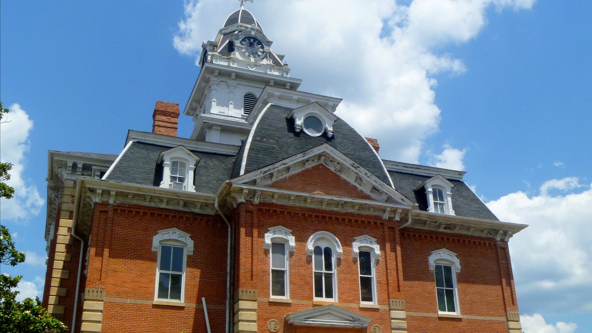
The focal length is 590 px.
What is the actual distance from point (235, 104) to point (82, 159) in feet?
36.5

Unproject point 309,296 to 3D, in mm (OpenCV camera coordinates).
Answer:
(442, 4331, 19844)

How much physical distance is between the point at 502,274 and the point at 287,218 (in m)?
9.93

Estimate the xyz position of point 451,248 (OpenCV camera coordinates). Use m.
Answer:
(6.34, 3.35, 24.14)

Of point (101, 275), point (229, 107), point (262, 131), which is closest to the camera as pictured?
point (101, 275)

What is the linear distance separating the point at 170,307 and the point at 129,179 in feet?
15.5

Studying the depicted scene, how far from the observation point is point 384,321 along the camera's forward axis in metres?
20.3

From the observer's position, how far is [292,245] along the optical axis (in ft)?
66.4

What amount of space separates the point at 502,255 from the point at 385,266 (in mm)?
6544

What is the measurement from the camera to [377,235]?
2162 cm

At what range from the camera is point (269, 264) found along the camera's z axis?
19766 millimetres

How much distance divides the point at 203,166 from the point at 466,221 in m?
10.8

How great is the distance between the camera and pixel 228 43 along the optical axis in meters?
36.0

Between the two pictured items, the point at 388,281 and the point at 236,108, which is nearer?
the point at 388,281

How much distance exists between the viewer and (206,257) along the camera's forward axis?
20.9 meters

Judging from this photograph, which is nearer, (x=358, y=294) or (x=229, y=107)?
(x=358, y=294)

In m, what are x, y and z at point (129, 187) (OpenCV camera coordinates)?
(-5.65, 0.72, 20.17)

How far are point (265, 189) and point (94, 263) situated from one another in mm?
6025

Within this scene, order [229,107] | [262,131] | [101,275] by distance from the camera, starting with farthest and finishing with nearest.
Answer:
[229,107]
[262,131]
[101,275]

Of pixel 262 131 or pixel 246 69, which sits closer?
pixel 262 131

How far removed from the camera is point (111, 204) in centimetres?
2009

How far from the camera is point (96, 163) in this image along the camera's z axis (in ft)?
80.5

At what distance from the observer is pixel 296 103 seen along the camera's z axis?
2633 cm
